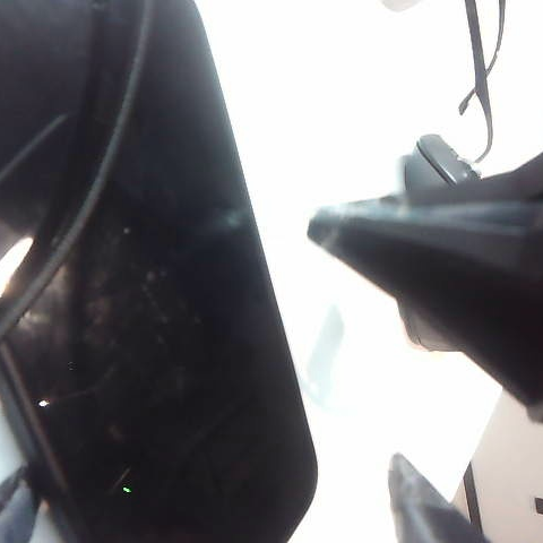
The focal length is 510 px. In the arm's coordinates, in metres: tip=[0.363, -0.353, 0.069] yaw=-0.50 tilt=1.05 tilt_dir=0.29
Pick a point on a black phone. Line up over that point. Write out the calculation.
Black phone: at (144, 379)
Going straight down, the gripper lands at: (109, 455)
Gap right in the picture: about 0.008 m
Gap up in the picture: about 0.017 m
Picture right, in the arm's axes = (cos(yaw), sin(yaw)) = (cos(-0.50), sin(-0.50)) = (0.878, -0.479)
Picture up, in the arm's axes = (-sin(yaw), cos(yaw)) = (0.479, 0.878)
Move = gap right * picture right + gap up * picture up = 0.008 * (0.878, -0.479) + 0.017 * (0.479, 0.878) = (0.015, 0.011) m
Target = tip + move = (0.363, -0.353) + (0.015, 0.011) = (0.378, -0.342) m
Distance to move = sqrt(0.015^2 + 0.011^2) = 0.019 m
Lined up already (within 0.02 m)? 0.019 < 0.02, so yes
